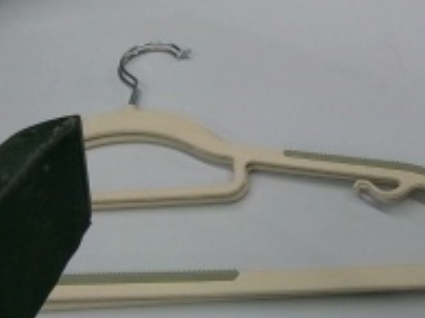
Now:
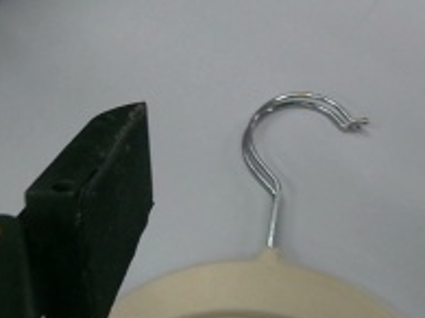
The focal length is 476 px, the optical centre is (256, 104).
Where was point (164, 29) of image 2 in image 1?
[71, 22]
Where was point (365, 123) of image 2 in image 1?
[189, 52]
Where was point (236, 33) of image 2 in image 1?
[117, 21]
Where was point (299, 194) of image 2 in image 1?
[150, 87]
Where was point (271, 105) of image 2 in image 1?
[134, 50]
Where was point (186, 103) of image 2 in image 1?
[84, 56]
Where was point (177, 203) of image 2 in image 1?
[78, 99]
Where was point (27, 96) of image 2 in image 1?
out of view
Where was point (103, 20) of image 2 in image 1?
[29, 21]
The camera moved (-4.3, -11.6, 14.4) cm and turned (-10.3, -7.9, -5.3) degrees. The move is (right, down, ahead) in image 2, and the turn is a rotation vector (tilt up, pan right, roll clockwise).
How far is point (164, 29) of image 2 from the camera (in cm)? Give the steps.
In image 1: (71, 22)
Lens distortion: small
With the camera's turn undone = (71, 22) rotated by (10.3, 7.9, 5.3) degrees = (148, -79)
Parallax in y = -79 − 29 = -108 px
Pixels from centre = -79 − 104 = -183 px
Depth = (focal length × move down − pixels from centre × move ahead) ÷ parallax = (476 × (-11.6) − (-183) × 14.4) ÷ (-108) = (-5521.6 − (-2635.2)) ÷ (-108) = -2886.4 ÷ (-108) = 26.7 cm
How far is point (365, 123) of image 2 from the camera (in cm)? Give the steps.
In image 1: (189, 52)
Lens distortion: small
With the camera's turn undone = (189, 52) rotated by (10.3, 7.9, 5.3) degrees = (263, -40)
Parallax in y = -40 − 123 = -163 px
Pixels from centre = -40 − 104 = -144 px
Depth = (focal length × move down − pixels from centre × move ahead) ÷ parallax = (476 × (-11.6) − (-144) × 14.4) ÷ (-163) = (-5521.6 − (-2073.6)) ÷ (-163) = -3448 ÷ (-163) = 21.2 cm
